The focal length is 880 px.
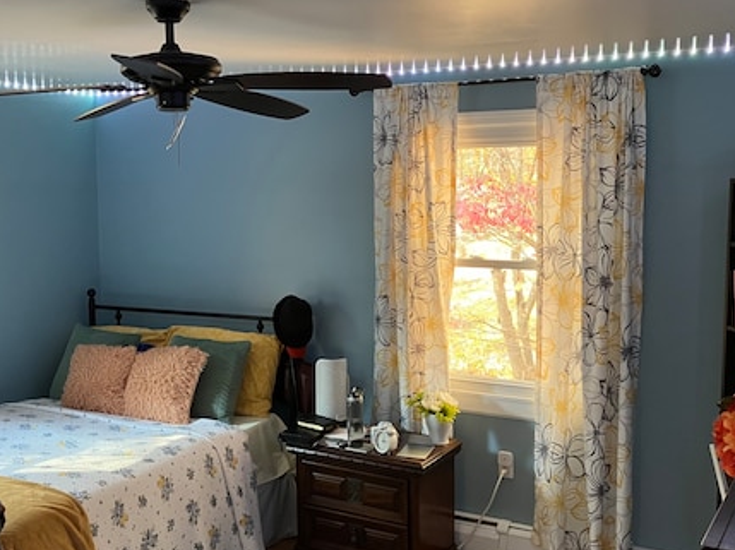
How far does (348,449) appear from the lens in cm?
391

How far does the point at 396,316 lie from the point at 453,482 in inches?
31.6

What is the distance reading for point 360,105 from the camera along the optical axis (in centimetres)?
428

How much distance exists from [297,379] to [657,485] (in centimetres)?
172

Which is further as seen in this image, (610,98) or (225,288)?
(225,288)

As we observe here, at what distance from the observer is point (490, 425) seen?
418 centimetres

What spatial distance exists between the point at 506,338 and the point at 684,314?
31.2 inches

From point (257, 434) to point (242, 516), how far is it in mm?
393

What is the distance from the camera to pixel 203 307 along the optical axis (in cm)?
482

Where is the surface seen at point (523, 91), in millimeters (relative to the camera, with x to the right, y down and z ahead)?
(690, -815, 3962)

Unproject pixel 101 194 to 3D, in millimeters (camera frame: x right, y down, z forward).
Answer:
(-1553, -471, 5075)

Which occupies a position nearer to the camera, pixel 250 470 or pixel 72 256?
pixel 250 470

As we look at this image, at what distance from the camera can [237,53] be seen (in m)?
3.50

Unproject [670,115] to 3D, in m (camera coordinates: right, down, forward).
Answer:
(1.24, -0.65, 3.69)

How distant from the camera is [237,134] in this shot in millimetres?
4616

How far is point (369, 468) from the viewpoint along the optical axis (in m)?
3.86

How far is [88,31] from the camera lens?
2.97 m

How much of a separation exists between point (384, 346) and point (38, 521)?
72.1 inches

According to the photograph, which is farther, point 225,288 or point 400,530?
point 225,288

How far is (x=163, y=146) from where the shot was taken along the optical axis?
485 cm

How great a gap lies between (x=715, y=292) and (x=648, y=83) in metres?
0.89
